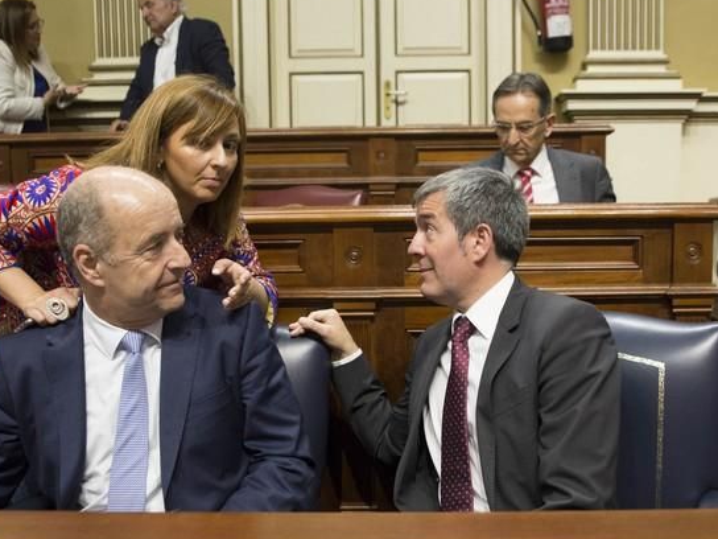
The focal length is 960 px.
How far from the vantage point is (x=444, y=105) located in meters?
6.47

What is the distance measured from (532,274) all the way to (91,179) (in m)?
1.26

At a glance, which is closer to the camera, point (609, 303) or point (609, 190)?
point (609, 303)

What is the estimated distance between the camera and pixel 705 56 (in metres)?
6.26

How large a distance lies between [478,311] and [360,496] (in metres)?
0.56

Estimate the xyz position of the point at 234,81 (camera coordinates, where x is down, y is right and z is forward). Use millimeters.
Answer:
(-1136, -753, 5748)

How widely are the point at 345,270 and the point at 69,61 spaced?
4639 mm

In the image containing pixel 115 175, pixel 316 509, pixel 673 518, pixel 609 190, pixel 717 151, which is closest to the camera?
pixel 673 518

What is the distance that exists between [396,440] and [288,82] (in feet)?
15.9

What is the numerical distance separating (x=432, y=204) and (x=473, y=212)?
0.08 m

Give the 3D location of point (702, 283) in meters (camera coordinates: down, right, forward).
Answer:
(0.03, 0.85, 2.39)

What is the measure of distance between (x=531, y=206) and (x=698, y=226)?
1.34 ft

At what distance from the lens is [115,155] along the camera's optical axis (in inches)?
68.6

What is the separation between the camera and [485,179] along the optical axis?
1.82 m

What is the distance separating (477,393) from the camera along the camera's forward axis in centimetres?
174

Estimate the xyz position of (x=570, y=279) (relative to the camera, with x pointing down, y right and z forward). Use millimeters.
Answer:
(25, 535, 2434)

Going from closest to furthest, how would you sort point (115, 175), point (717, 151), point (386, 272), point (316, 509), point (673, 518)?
point (673, 518), point (115, 175), point (316, 509), point (386, 272), point (717, 151)

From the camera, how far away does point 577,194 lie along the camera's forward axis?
11.2 feet

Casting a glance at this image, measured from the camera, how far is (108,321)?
1594 mm

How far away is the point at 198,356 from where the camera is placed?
1598mm

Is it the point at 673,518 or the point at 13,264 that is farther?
the point at 13,264

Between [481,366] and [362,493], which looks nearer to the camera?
[481,366]

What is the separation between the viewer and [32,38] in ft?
17.6
